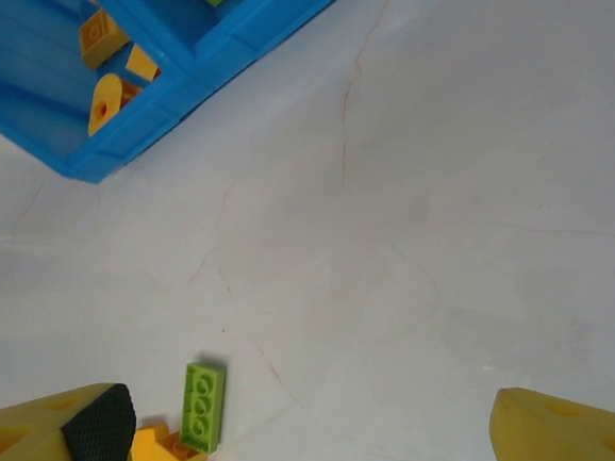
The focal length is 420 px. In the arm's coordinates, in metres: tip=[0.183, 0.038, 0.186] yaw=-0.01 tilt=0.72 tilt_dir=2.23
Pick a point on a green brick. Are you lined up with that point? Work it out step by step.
Green brick: at (203, 393)
Spot straight below the gripper: (449, 332)
Error right in the picture ≈ -0.183 m
Error up in the picture ≈ -0.058 m
Picture right, in the arm's axes = (cos(yaw), sin(yaw)) = (cos(-0.01), sin(-0.01)) = (1.000, -0.010)
Picture up, in the arm's axes = (-sin(yaw), cos(yaw)) = (0.010, 1.000)
Move = error right * picture right + error up * picture up = -0.183 * (1.000, -0.010) + (-0.058) * (0.010, 1.000) = (-0.184, -0.056) m
New position = tip + move = (0.183, 0.038) + (-0.184, -0.056) = (-0.001, -0.018) m
Distance to move = sqrt((-0.184)^2 + (-0.056)^2) = 0.192 m
Lined up (within 0.02 m)? 0.192 >= 0.02, so no
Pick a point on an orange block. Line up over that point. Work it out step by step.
Orange block: at (161, 458)
Spot straight below the gripper: (449, 332)
Error right in the picture ≈ -0.206 m
Error up in the picture ≈ -0.104 m
Picture right, in the arm's axes = (cos(yaw), sin(yaw)) = (cos(-0.01), sin(-0.01)) = (1.000, -0.010)
Picture up, in the arm's axes = (-sin(yaw), cos(yaw)) = (0.010, 1.000)
Move = error right * picture right + error up * picture up = -0.206 * (1.000, -0.010) + (-0.104) * (0.010, 1.000) = (-0.207, -0.102) m
New position = tip + move = (0.183, 0.038) + (-0.207, -0.102) = (-0.024, -0.064) m
Distance to move = sqrt((-0.207)^2 + (-0.102)^2) = 0.231 m
Lined up already (within 0.02 m)? 0.231 >= 0.02, so no
